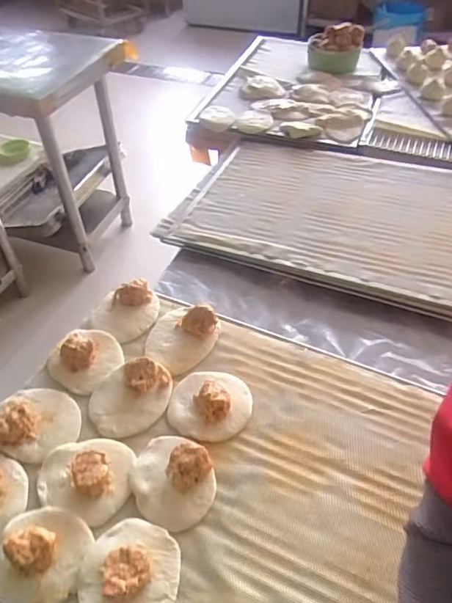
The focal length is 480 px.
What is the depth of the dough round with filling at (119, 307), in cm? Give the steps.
Edges: (91, 328), (149, 287)
Actual size: about 10.0 cm
Size in pixels = sqrt((149 - 91)^2 + (328 - 287)^2) = 71 px
Depth = focal length * actual size / size in pixels = 480 * 10.0 / 71 = 67.6 cm
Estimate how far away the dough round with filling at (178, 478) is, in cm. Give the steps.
Edges: (173, 435), (173, 533)
Actual size: about 10.2 cm
Size in pixels = 533 - 435 = 98 px
Depth = focal length * actual size / size in pixels = 480 * 10.2 / 98 = 50.0 cm
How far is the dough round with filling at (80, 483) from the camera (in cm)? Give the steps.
Edges: (36, 484), (130, 484)
Actual size: about 9.9 cm
Size in pixels = 130 - 36 = 94 px
Depth = focal length * actual size / size in pixels = 480 * 9.9 / 94 = 50.6 cm
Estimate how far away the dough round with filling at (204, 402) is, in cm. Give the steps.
Edges: (167, 407), (253, 407)
Actual size: about 10.1 cm
Size in pixels = 253 - 167 = 86 px
Depth = focal length * actual size / size in pixels = 480 * 10.1 / 86 = 56.4 cm
